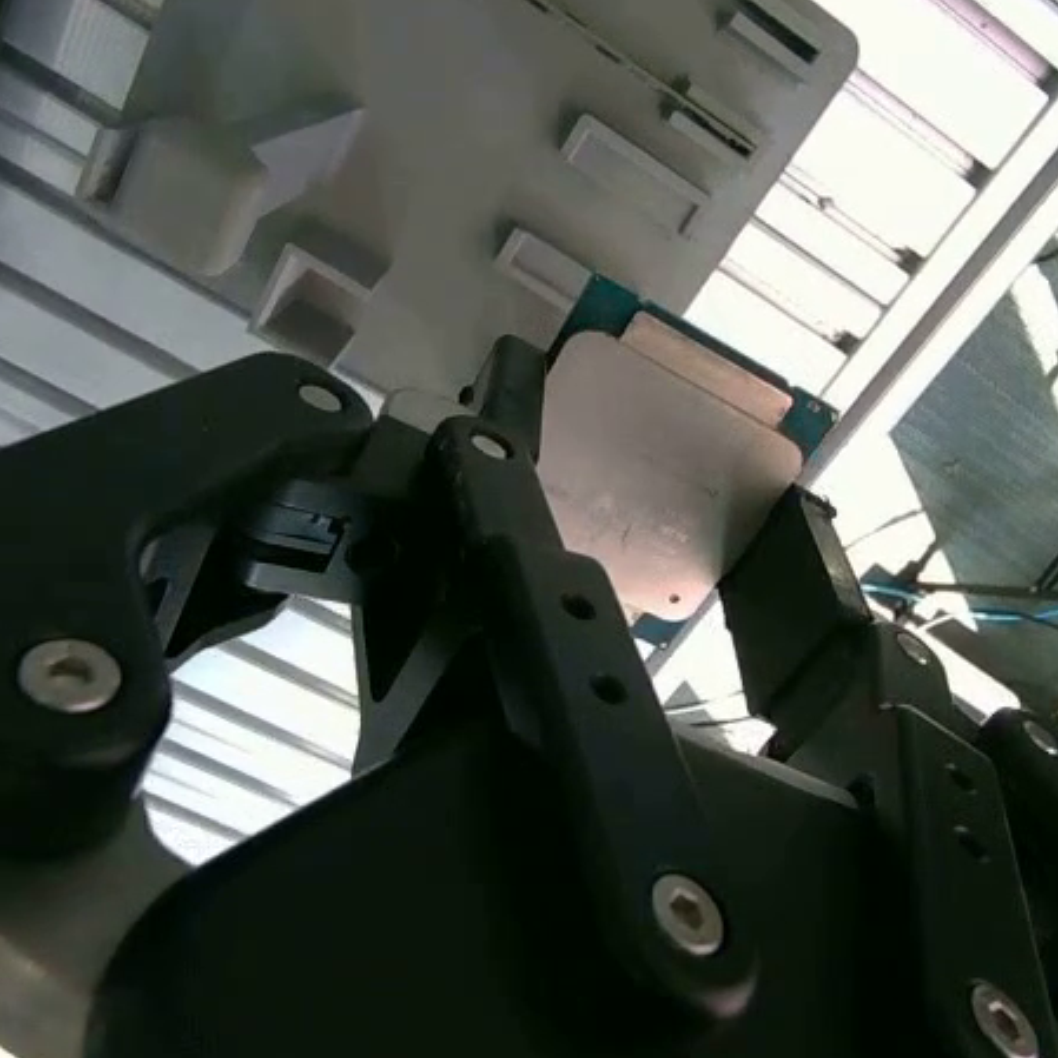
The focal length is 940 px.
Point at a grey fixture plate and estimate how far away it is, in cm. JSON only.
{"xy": [432, 109], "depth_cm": 33.9}
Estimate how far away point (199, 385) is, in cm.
9.6
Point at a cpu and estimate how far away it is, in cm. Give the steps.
Position in the image: (670, 472)
Endpoints: (548, 385), (754, 534)
Span in the image = √((754 - 548)² + (534 - 385)²) = 254 px
True span ≈ 4.1 cm
Depth = focal length × true span / span in the image = 940 × 4.1 / 254 = 15.2 cm
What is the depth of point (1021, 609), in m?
1.308
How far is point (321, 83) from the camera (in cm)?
33.4
